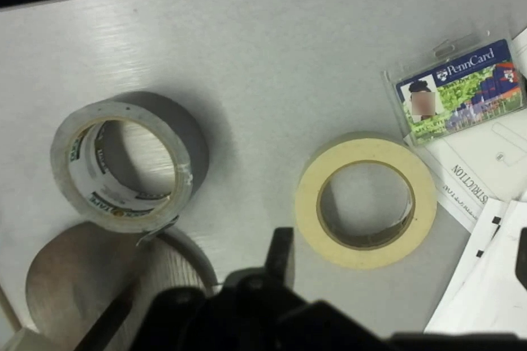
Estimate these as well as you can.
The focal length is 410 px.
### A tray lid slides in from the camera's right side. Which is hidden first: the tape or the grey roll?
the tape

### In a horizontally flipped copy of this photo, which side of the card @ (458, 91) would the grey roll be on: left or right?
right

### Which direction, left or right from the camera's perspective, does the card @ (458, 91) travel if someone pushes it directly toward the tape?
left

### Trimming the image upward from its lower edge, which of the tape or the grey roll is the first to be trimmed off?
the tape

